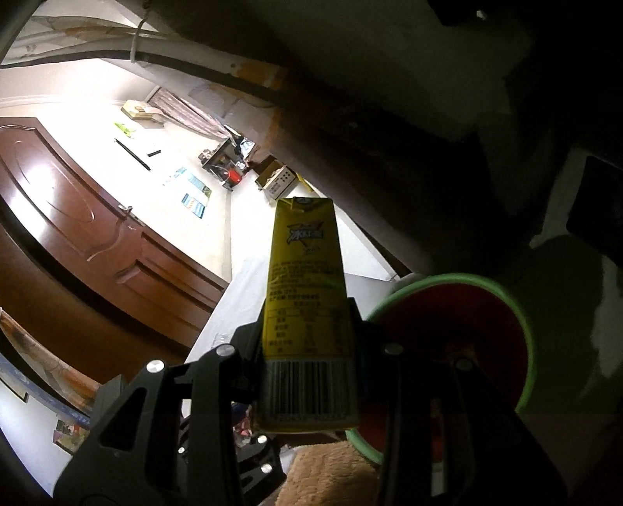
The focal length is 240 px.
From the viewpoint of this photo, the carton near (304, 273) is 0.10 m away.
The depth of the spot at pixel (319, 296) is 0.10 m.
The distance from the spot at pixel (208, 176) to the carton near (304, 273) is 3.99 m.
